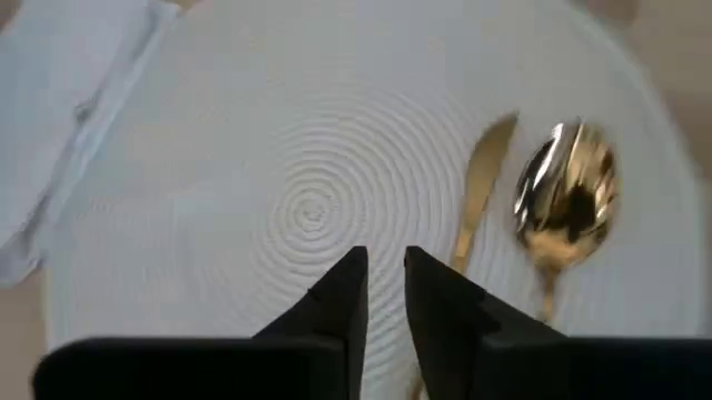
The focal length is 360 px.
Check whether the spot at pixel (x=585, y=249) lies at a greater depth than the spot at pixel (x=403, y=188). Reply YES or NO. NO.
Check whether the spot at pixel (x=364, y=285) lies at a greater depth than the spot at pixel (x=26, y=358). Reply YES or NO. NO.
Check whether the spot at pixel (x=386, y=113) lies at a greater depth than the spot at pixel (x=354, y=256). Reply YES or NO. YES.
Need depth of the spot at pixel (x=397, y=120) from the camera. Answer in a sentence. The camera's distance to the spot at pixel (x=397, y=120) comes out to 20.8 centimetres.
Based on this photo, what's the distance between the spot at pixel (x=397, y=120) and the spot at pixel (x=364, y=285)? Answer in a sentence. As the crow flies, the spot at pixel (x=397, y=120) to the spot at pixel (x=364, y=285) is 14.5 centimetres.
